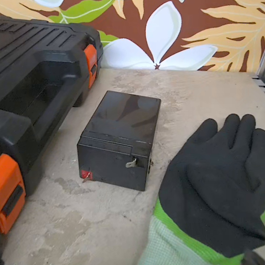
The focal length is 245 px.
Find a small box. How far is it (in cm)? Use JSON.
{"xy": [119, 142], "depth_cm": 22.9}
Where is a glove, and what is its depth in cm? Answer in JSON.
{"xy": [215, 184], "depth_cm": 22.9}
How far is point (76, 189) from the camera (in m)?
0.25
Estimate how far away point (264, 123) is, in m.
0.34
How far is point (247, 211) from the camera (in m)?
0.21
